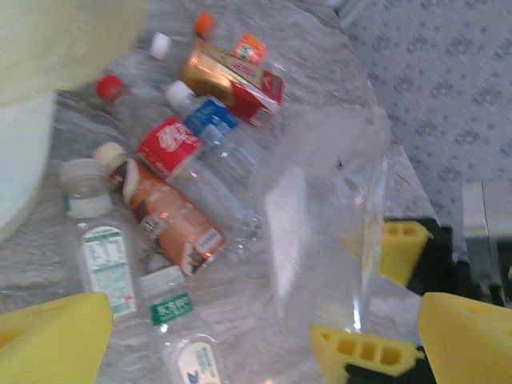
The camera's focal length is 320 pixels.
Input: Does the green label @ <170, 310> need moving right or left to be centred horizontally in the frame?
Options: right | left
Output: right
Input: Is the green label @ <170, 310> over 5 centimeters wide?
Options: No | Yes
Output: No
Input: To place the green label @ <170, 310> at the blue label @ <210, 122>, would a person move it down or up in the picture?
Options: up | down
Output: up
